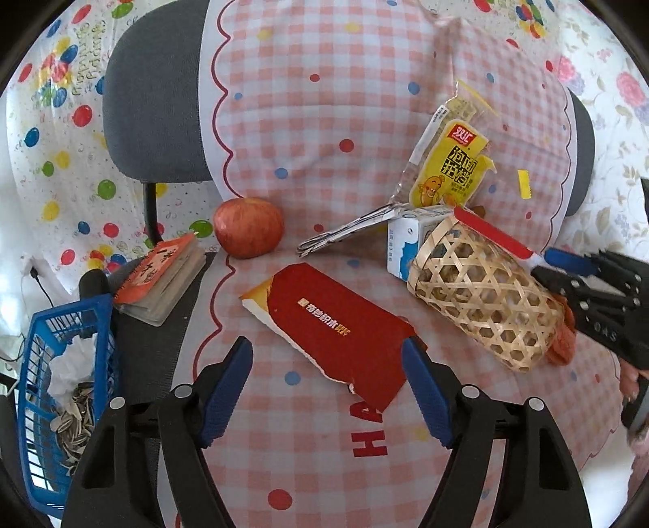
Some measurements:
Quick one: the apple at (248,228) or the small notebook at (162,280), which is farther out from the camera?
That would be the apple.
Distance, the folded paper at (349,232) to the apple at (248,228) (centimetres)? Round it.
Close to 11 cm.
From where this photo was taken, how far away is the white-and-blue carton at (402,248) (centimetres)? Round it.
About 23 cm.
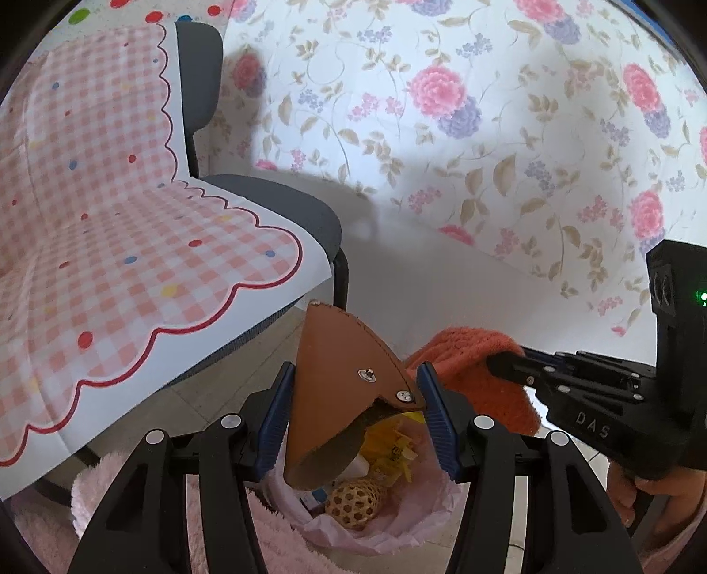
Quick one: the woven ball at (354,501) or the brown leather case at (340,380), which is farther out from the camera?
That would be the woven ball.
Distance, the woven ball at (354,501) to the surface at (236,440) (centimetres)? Round it.
Close to 34 cm.
From where this photo was taken, how far away is the surface at (236,440) (centimetres)? Round it.
About 7 cm.
